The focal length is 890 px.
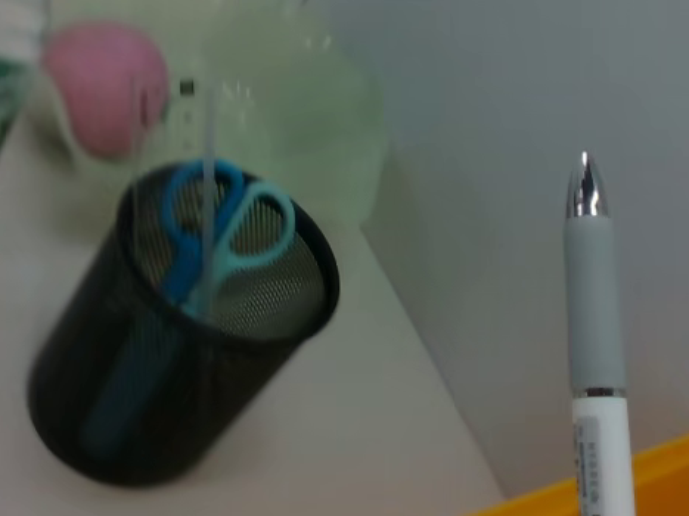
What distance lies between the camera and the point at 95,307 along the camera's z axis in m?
0.309

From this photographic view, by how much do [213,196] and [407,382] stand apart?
191 mm

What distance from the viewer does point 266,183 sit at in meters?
0.341

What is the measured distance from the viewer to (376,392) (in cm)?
45.9

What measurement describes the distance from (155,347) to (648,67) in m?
0.243

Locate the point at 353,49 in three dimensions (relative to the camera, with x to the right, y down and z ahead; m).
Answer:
(0.005, -0.127, 0.540)

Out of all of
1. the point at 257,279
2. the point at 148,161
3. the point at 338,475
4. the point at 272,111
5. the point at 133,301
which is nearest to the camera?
the point at 133,301

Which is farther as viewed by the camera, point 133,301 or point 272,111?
point 272,111

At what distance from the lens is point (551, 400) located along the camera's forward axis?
43.7 cm

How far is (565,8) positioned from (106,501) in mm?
295

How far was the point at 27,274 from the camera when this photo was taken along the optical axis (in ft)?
1.284

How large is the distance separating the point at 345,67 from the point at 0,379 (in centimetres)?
27.0

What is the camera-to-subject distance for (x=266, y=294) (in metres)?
0.361

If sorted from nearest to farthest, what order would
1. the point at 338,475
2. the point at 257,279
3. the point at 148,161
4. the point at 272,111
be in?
1. the point at 257,279
2. the point at 338,475
3. the point at 148,161
4. the point at 272,111

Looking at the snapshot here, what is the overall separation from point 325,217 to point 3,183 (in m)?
0.152

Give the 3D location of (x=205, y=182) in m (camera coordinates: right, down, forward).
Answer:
(-0.050, -0.028, 0.327)

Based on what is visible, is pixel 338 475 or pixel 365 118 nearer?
pixel 338 475

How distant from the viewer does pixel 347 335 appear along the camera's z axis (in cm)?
47.4

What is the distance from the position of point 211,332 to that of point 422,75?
10.20 inches

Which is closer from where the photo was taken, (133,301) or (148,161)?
(133,301)

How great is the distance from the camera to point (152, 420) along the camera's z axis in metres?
0.320

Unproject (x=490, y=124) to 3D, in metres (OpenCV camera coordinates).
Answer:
(0.076, -0.069, 0.459)

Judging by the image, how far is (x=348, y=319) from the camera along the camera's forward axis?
48.3 centimetres
